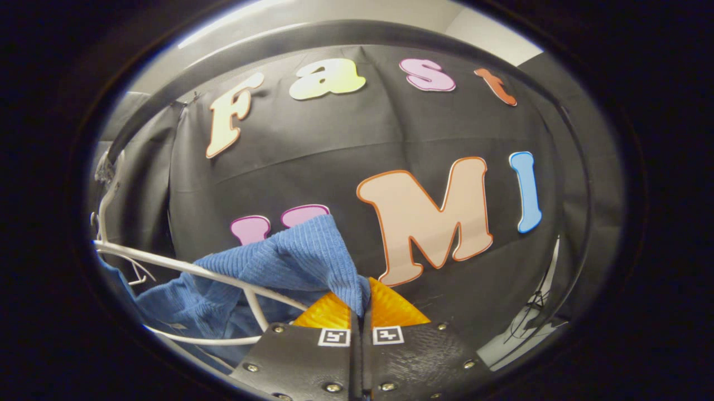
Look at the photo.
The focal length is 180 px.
Q1. Tell me the distance from the viewpoint to point (x=329, y=162). Roughly is fine.
A1. 0.39 meters

Q2. distance from point (x=453, y=105) to point (x=338, y=111)? Roughly is fine.
A2. 0.35 meters

Q3. Can you tell how far point (x=338, y=111) is from the camera? Roughly is fine.
A3. 0.40 meters

Q4. From where this photo was taken, how far away is point (x=458, y=314)? Roughly is fine.
A4. 0.39 meters

Q5. Any idea how far point (x=478, y=213) is from point (x=458, y=314)? Roughly is fine.
A5. 0.36 meters

